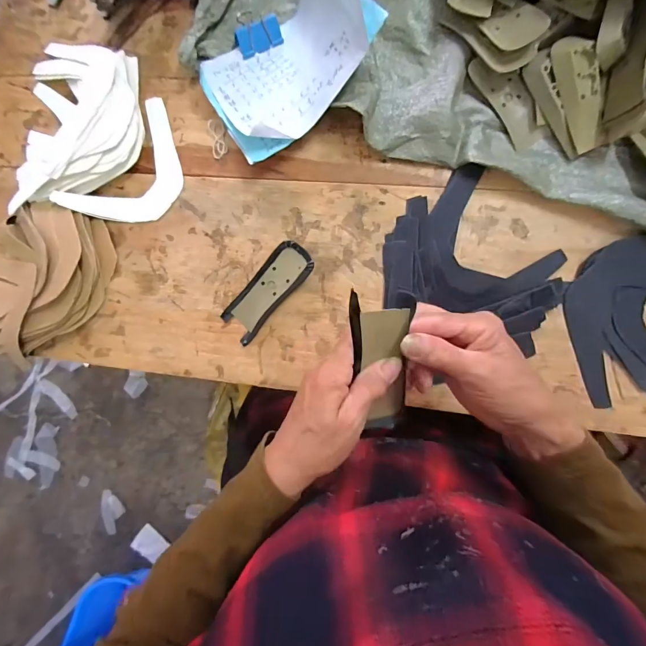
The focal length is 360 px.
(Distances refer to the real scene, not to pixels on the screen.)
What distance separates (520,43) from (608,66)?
0.092m

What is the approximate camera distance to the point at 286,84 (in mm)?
380

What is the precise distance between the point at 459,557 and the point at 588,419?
0.264 metres

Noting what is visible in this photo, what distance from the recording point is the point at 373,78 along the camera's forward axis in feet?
1.174

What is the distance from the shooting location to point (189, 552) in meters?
0.274

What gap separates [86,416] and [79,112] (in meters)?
1.078

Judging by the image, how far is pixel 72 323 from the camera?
0.385 m

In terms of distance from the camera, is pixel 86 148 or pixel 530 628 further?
pixel 86 148

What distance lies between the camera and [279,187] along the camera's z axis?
397mm

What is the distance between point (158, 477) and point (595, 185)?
1.281 m

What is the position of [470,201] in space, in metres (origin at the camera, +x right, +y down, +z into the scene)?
(0.154, -0.131, 0.383)

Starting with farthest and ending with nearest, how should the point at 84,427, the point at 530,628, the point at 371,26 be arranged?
1. the point at 84,427
2. the point at 371,26
3. the point at 530,628

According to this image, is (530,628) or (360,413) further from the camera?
(360,413)

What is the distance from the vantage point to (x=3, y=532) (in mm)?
1160

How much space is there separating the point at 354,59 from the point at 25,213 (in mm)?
409

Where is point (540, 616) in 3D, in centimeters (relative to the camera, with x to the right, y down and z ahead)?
(9.2, 12.5, 17.2)

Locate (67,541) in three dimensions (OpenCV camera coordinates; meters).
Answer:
(-0.839, 0.711, 1.159)

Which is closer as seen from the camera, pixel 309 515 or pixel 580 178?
pixel 309 515

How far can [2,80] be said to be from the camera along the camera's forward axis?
41.4 cm

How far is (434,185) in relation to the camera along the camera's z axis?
38.7 cm

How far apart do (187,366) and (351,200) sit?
263 millimetres

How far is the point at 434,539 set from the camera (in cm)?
21.4

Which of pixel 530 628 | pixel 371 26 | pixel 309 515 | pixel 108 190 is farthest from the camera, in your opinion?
pixel 108 190
